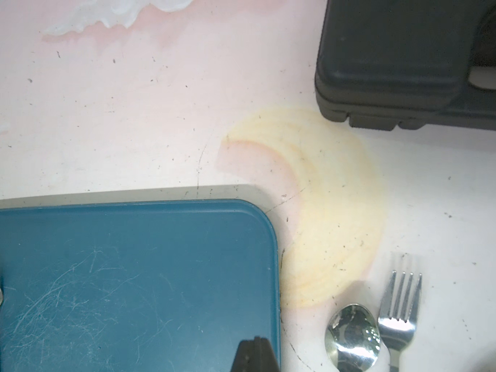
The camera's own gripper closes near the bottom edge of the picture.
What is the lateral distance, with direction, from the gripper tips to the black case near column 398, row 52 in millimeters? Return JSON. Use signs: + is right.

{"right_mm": 71}

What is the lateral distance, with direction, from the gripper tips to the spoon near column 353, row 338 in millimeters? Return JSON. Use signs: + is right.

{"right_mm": 65}

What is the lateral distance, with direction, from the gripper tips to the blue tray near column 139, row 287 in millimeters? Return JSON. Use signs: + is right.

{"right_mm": -106}

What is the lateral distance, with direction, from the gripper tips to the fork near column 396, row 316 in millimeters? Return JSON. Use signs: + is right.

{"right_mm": 100}

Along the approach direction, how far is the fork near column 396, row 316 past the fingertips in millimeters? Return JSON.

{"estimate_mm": 60}

